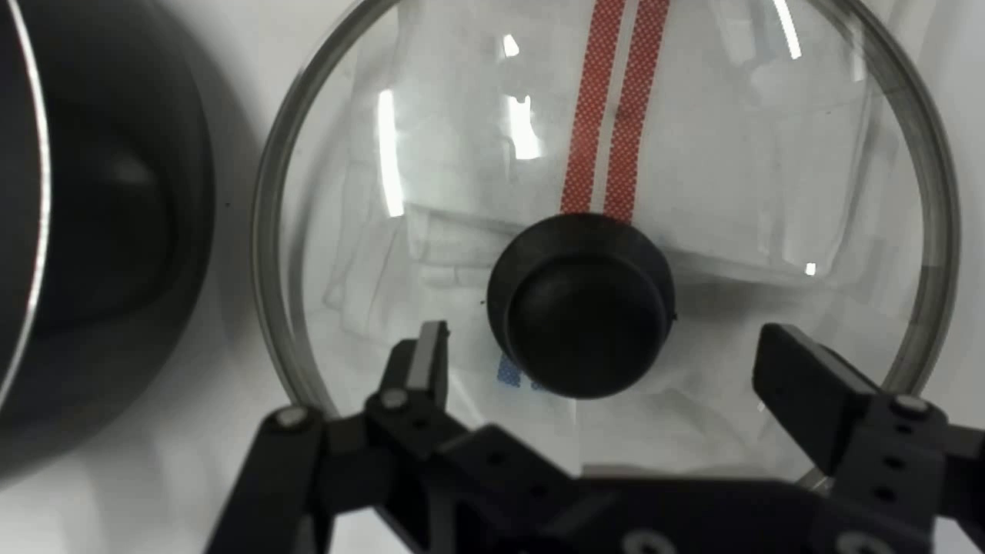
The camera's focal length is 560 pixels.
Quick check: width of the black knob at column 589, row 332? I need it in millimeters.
Looks like 63 mm.
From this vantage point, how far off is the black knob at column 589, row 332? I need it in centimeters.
About 18.4 cm from the camera.
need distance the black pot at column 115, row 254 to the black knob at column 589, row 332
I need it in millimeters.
Approximately 147 mm.
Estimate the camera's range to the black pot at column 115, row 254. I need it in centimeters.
Close to 16.9 cm.
